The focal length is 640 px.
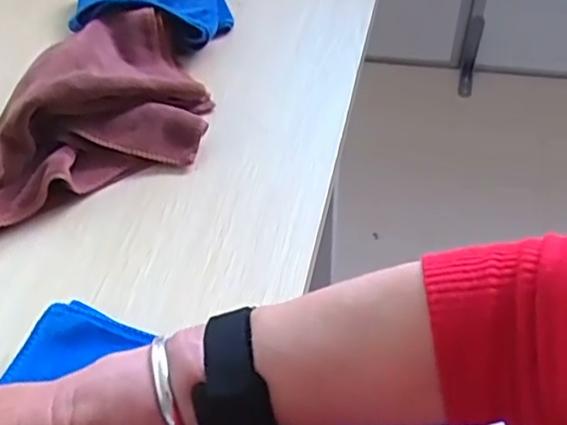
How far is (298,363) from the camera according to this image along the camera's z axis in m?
0.283

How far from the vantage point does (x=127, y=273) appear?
18.79 inches

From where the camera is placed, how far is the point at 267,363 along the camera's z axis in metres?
0.286

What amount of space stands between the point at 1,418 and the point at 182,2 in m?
0.531

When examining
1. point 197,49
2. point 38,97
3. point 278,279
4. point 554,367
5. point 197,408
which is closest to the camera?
point 554,367

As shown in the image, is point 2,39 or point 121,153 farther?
point 2,39

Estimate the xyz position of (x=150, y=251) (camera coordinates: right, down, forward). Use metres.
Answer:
(-0.102, 0.030, 0.489)

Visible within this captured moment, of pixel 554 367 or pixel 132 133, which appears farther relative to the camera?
pixel 132 133

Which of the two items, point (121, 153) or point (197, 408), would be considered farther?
point (121, 153)

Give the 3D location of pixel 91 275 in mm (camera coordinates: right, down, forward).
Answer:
(-144, 47, 474)

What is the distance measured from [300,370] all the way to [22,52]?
0.573 metres

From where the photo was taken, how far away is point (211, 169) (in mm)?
559

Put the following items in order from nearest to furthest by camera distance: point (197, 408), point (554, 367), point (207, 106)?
point (554, 367) < point (197, 408) < point (207, 106)

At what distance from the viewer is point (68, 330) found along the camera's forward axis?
412mm

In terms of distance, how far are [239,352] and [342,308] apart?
0.167ft

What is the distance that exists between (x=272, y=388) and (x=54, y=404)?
106 mm

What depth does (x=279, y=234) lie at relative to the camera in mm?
518

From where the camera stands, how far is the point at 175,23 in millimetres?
655

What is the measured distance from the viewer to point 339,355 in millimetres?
279

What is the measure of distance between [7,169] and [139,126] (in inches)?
4.54

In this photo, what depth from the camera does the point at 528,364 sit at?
0.262 meters

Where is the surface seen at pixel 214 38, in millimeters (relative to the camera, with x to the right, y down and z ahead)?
(-75, -189, 699)

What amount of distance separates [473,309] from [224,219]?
26.9 centimetres
